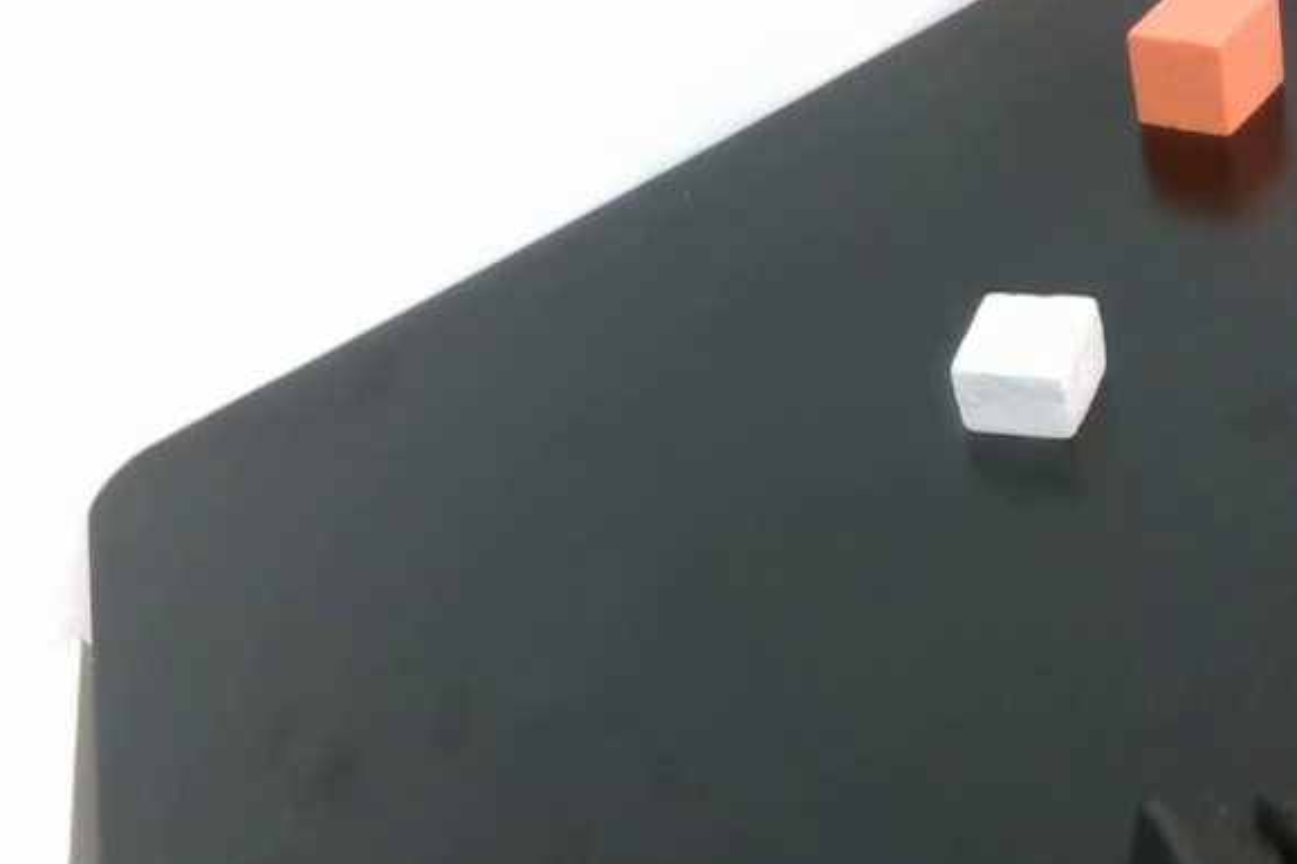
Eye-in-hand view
breadth of the white block seen at (1031, 364) (meters): 0.047
camera range to the white block seen at (1031, 364) (meters): 0.394
